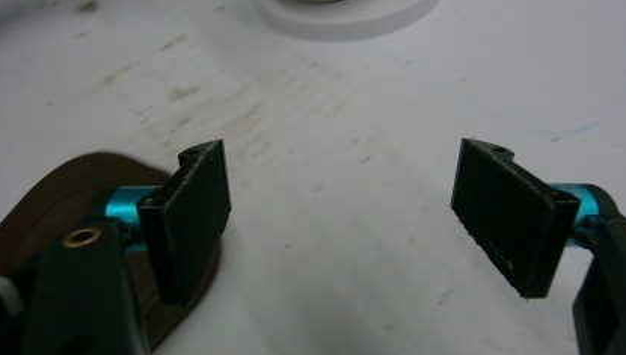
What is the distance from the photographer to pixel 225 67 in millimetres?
250

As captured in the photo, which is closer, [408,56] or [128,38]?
[408,56]

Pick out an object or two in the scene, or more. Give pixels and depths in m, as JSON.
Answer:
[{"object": "pouch", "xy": [41, 216], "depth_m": 0.186}]

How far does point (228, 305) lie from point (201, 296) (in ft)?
0.049

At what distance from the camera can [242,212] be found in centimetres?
17.5

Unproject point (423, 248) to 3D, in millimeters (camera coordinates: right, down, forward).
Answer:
(51, 33, 151)

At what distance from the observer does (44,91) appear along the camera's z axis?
0.865 ft

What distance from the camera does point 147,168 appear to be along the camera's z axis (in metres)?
0.199

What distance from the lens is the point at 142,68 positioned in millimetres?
264

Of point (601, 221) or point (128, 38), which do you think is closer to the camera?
point (601, 221)

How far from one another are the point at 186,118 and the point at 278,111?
64 millimetres

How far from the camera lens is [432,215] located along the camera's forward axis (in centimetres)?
15.9

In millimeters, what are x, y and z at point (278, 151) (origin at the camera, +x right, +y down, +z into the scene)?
(-21, -15, 196)

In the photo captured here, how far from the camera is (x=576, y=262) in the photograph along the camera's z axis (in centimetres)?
13.8

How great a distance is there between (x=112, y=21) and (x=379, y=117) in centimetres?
28.6

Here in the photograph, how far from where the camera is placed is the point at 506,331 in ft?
0.417

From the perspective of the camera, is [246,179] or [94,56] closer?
[246,179]

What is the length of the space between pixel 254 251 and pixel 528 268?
0.383ft
